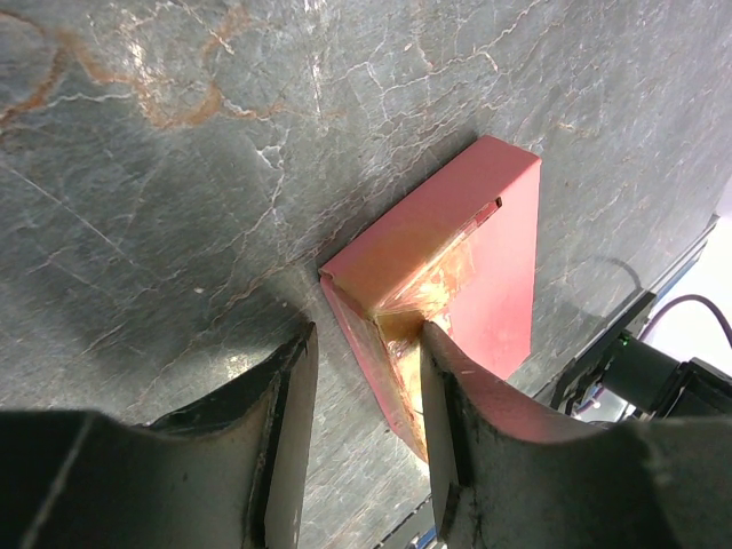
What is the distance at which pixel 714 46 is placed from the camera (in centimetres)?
29.0

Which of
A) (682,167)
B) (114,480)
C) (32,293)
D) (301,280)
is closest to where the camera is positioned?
(114,480)

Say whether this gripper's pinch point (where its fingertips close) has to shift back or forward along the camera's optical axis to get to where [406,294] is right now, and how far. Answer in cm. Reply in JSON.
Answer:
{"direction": "back", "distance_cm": 1.8}

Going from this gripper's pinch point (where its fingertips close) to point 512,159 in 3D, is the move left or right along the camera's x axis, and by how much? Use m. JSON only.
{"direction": "right", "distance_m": 0.049}

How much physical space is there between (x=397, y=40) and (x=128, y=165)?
76mm

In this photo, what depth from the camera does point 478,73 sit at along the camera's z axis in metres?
0.15

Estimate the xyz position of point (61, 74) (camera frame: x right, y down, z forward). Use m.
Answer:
(-0.054, -0.035, 0.077)

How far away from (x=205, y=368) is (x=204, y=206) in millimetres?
49

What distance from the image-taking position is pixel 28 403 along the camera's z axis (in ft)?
0.32

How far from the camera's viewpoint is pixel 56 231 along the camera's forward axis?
87mm

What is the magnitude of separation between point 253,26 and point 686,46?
276mm

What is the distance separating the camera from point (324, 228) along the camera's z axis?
0.13m

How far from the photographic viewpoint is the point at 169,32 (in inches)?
3.33

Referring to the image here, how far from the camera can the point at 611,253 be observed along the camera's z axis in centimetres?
34.9

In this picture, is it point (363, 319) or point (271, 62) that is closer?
point (271, 62)

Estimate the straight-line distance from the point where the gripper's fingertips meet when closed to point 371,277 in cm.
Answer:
2.6

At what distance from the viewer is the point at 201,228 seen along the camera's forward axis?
108 millimetres

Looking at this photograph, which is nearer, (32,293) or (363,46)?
(32,293)

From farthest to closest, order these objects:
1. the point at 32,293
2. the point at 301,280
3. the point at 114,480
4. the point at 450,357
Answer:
1. the point at 301,280
2. the point at 450,357
3. the point at 32,293
4. the point at 114,480

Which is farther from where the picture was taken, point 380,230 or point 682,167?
point 682,167

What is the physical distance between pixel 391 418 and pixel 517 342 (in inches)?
2.75

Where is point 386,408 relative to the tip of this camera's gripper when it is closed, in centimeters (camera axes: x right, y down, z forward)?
(0.8, 4.0, 5.0)

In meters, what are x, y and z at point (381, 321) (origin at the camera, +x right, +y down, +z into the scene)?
(0.002, 0.013, 0.129)

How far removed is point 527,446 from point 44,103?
93 millimetres

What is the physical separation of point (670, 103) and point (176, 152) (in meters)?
0.31

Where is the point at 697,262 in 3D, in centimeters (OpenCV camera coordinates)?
(48.3, -1.9, 66.2)

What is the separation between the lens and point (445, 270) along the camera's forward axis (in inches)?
5.50
